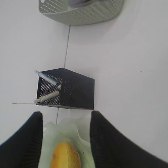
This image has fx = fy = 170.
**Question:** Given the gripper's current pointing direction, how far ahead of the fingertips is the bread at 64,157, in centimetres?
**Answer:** In the pointing direction, the distance still to close between the jaws and the bread at 64,157 is 16.0 centimetres.

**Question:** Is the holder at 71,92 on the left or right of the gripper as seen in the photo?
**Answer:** The lateral correction needed for the holder at 71,92 is to the right.

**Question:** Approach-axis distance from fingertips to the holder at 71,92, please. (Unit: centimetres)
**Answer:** The remaining forward travel before the fingers are even with the holder at 71,92 is 19.8 centimetres.

